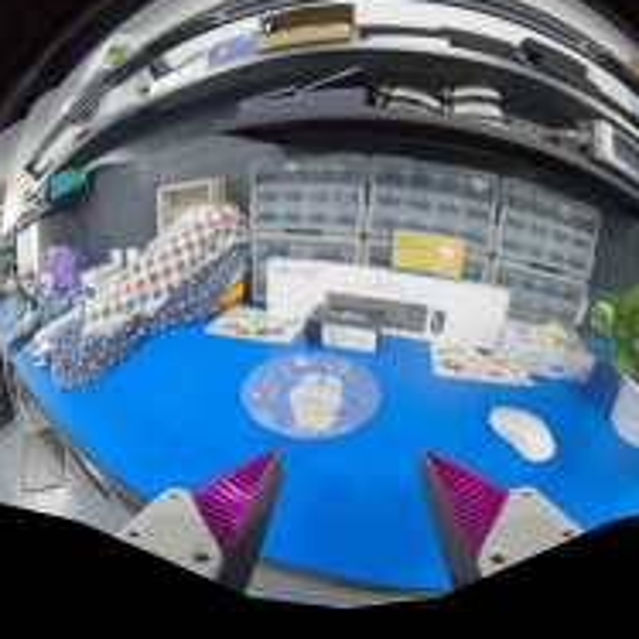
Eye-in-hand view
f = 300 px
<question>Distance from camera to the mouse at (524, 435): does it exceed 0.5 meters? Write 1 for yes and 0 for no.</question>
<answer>0</answer>
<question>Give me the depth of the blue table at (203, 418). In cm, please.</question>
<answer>38.7 centimeters.</answer>
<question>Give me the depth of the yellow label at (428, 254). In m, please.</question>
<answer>0.548 meters.</answer>
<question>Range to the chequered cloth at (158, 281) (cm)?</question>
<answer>61.7 centimeters.</answer>
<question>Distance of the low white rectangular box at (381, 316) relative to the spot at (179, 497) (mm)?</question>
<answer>544 millimeters.</answer>
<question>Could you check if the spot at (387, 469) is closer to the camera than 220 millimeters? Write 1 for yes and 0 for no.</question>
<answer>0</answer>
